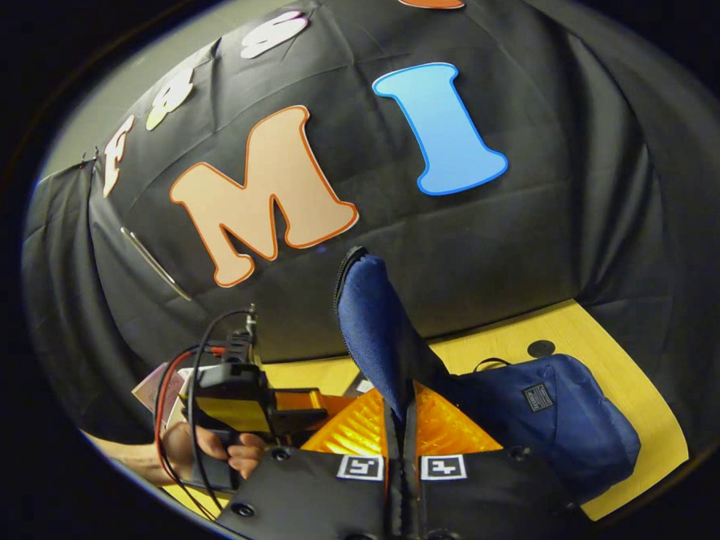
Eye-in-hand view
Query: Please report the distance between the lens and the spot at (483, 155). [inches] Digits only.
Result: 14.0
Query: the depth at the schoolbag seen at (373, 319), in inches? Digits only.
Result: 4.2
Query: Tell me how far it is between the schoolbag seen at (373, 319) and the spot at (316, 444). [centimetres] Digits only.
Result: 6.5
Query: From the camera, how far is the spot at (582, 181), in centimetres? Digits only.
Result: 32.9
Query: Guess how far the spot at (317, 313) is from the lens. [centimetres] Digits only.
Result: 55.4
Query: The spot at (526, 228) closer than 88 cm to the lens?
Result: yes
